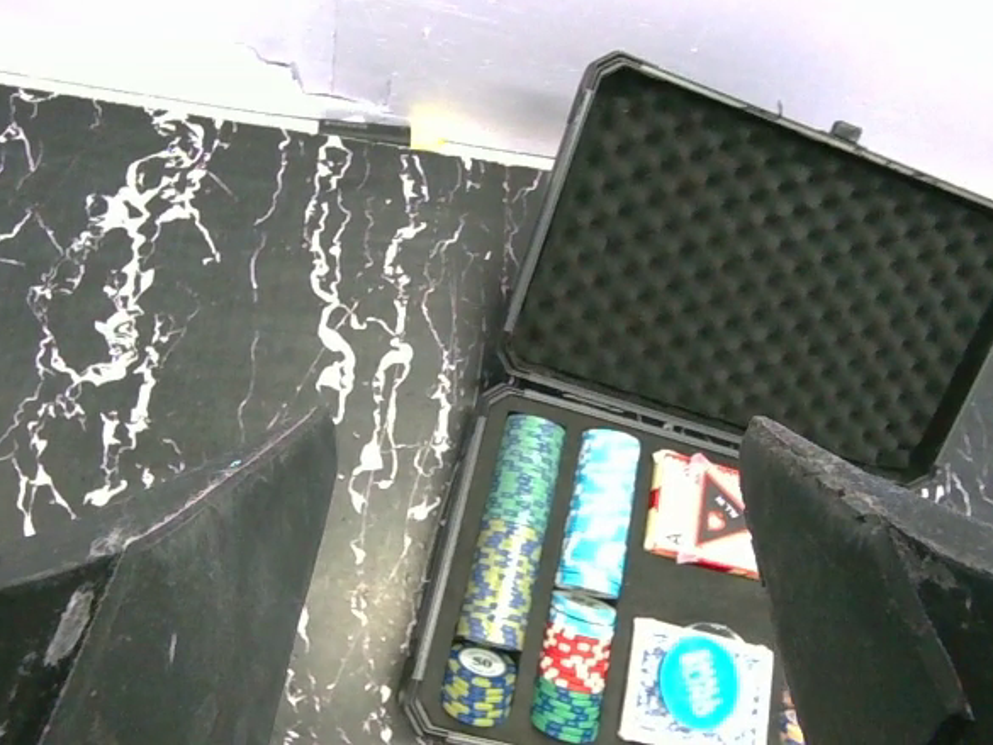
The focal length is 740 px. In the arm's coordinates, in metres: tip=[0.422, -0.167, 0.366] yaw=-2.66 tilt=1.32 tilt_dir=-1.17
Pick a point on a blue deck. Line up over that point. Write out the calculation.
Blue deck: at (650, 689)
Spot straight below the gripper: (371, 599)
Gap right in the picture ≈ 0.157 m
Gap up in the picture ≈ -0.050 m
Picture right, in the arm's axes = (cos(yaw), sin(yaw)) = (cos(-2.66), sin(-2.66)) = (-0.886, -0.463)
Picture up, in the arm's axes = (-sin(yaw), cos(yaw)) = (0.463, -0.886)
Move = gap right * picture right + gap up * picture up = 0.157 * (-0.886, -0.463) + (-0.050) * (0.463, -0.886) = (-0.162, -0.028) m
Target = tip + move = (0.422, -0.167) + (-0.162, -0.028) = (0.260, -0.195) m
Length of the move = sqrt((-0.162)^2 + (-0.028)^2) = 0.164 m
Lined up before the move (within 0.02 m)? 0.164 >= 0.02, so no
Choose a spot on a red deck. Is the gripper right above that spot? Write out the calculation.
Red deck: at (703, 511)
Spot straight below the gripper: (371, 599)
Gap right in the picture ≈ 0.193 m
Gap up in the picture ≈ 0.052 m
Picture right, in the arm's axes = (cos(yaw), sin(yaw)) = (cos(-2.66), sin(-2.66)) = (-0.886, -0.463)
Picture up, in the arm's axes = (-sin(yaw), cos(yaw)) = (0.463, -0.886)
Move = gap right * picture right + gap up * picture up = 0.193 * (-0.886, -0.463) + 0.052 * (0.463, -0.886) = (-0.147, -0.135) m
Target = tip + move = (0.422, -0.167) + (-0.147, -0.135) = (0.275, -0.302) m
Length of the move = sqrt((-0.147)^2 + (-0.135)^2) = 0.200 m
Lined up (within 0.02 m)? 0.200 >= 0.02, so no
